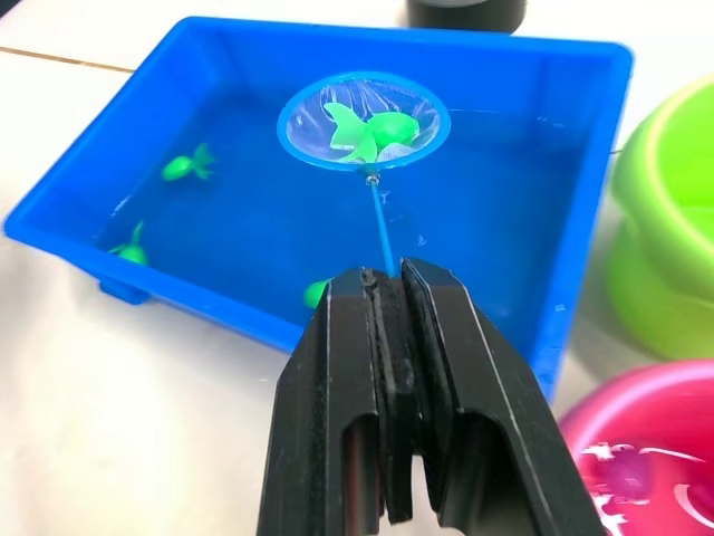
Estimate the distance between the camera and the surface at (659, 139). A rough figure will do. 0.17 m
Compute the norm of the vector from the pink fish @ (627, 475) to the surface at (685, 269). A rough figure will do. 0.09 m
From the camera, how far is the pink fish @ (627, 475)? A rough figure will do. 0.17 m
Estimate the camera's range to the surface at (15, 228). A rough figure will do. 0.26 m
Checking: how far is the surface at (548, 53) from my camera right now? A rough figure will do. 0.22 m
